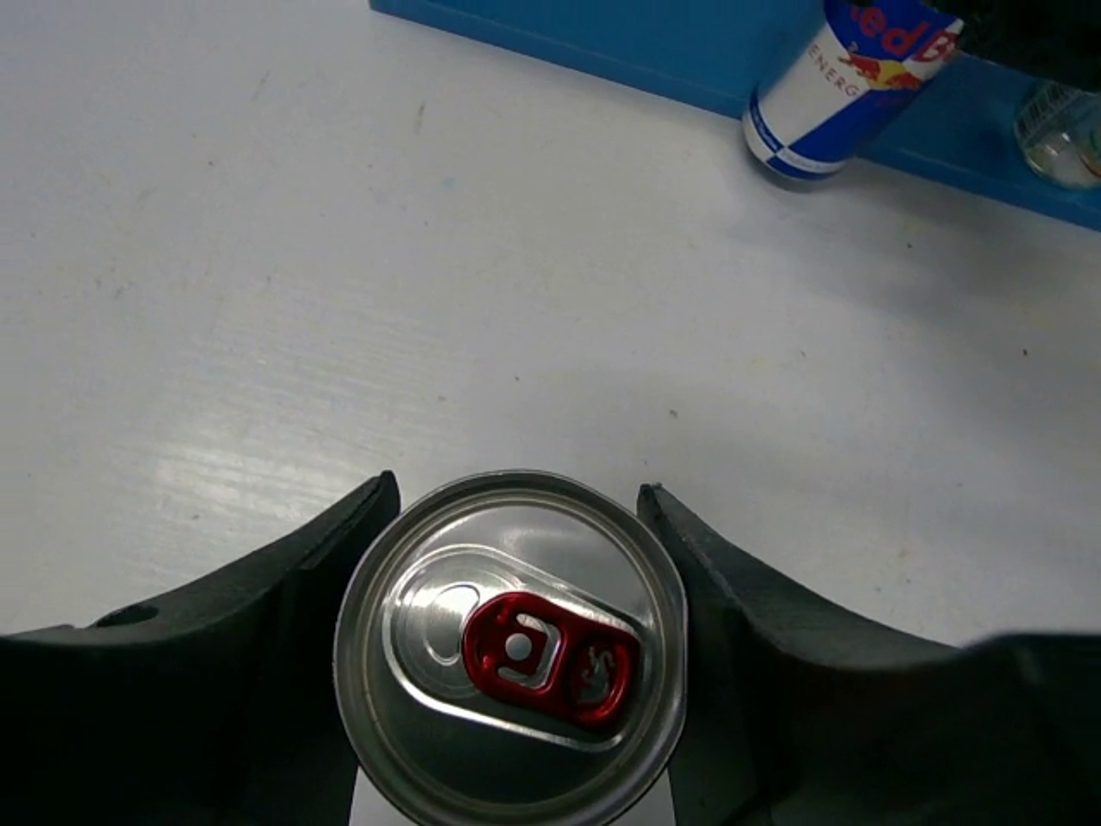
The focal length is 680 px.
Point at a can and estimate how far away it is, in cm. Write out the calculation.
Pixel: (510, 653)
Opposite edges: (334, 648), (685, 648)
Apparent span = 685 - 334 = 351 px
True span ~ 4.9 cm
Distance = focal length * true span / apparent span = 680 * 4.9 / 351 = 9.5 cm
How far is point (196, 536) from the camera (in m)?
0.219
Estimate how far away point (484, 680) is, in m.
0.088
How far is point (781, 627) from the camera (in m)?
0.073
